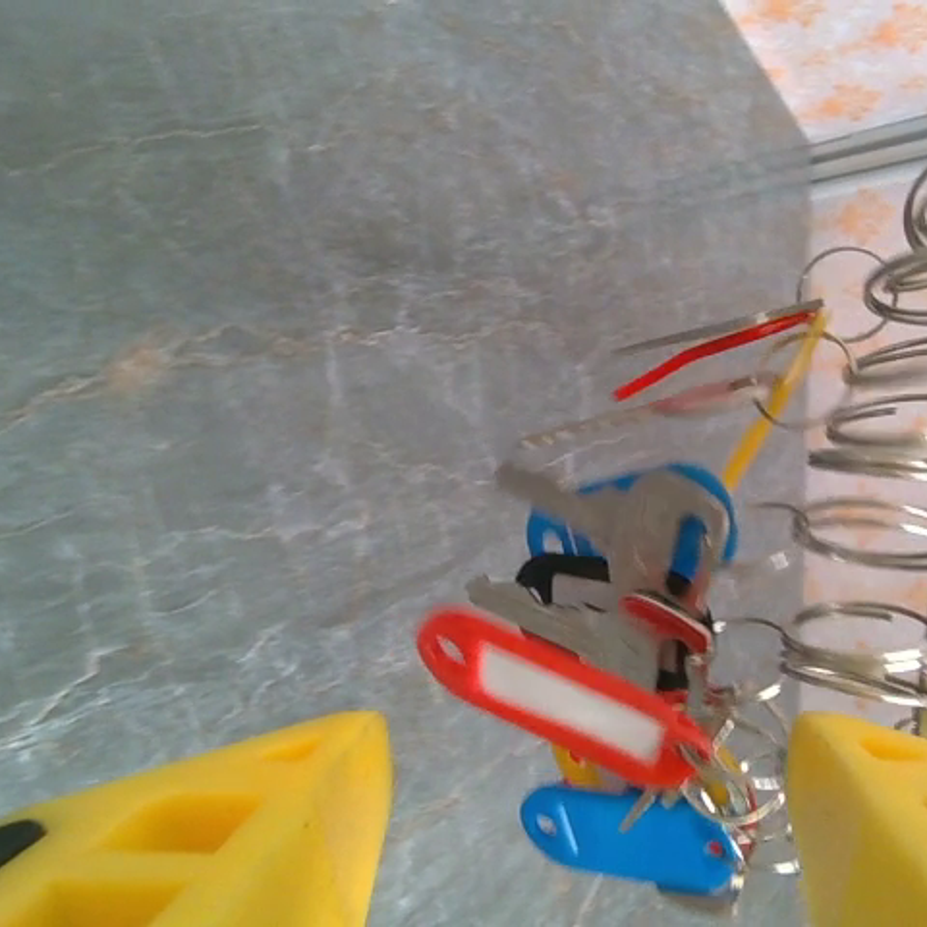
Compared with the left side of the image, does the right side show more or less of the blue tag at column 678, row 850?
More.
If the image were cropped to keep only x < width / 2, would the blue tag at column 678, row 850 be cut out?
Yes.
